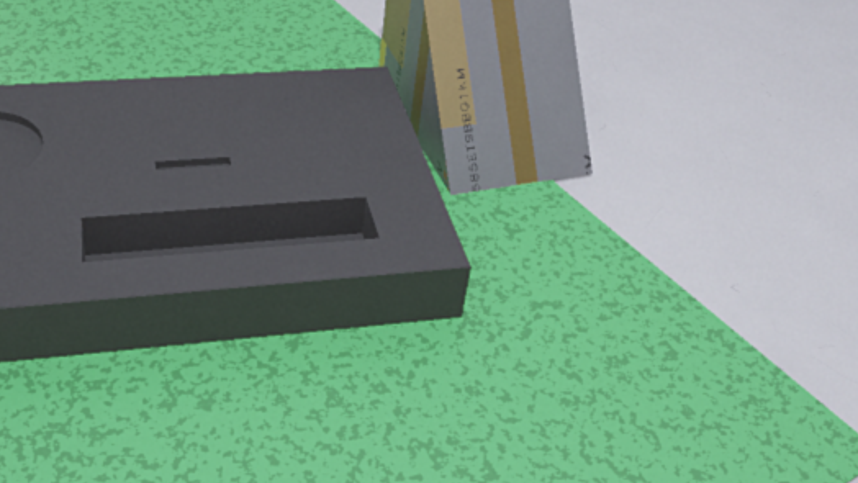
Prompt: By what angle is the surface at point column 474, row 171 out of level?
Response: about 51°

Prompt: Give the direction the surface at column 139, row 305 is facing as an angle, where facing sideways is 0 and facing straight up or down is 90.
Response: about 1°

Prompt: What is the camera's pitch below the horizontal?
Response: about 40°

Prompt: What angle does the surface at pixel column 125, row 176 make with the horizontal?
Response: about 0°

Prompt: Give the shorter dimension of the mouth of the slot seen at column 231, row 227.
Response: about 1 inch

